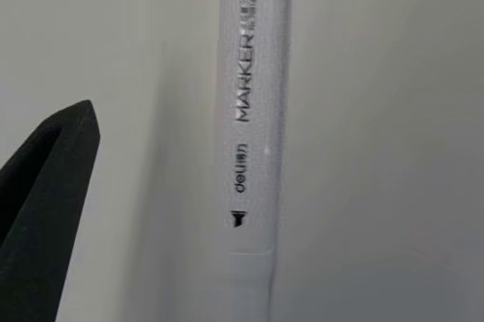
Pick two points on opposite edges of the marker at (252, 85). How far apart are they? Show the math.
Real span ≈ 1.7 cm
Edge pixels: (219, 85), (286, 86)
Span in pixels = sqrt((286 - 219)^2 + (86 - 85)^2) = 67 px
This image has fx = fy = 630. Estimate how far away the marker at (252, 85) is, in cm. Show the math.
Distance = focal length * real span / span in pixels = 630 * 1.7 / 67 = 16.0 cm
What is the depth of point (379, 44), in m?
0.16
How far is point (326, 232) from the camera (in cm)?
17.4
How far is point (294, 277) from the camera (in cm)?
17.7
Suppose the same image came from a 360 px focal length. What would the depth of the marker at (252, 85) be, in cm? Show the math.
Distance = focal length * real span / span in pixels = 360 * 1.7 / 67 = 9.1 cm
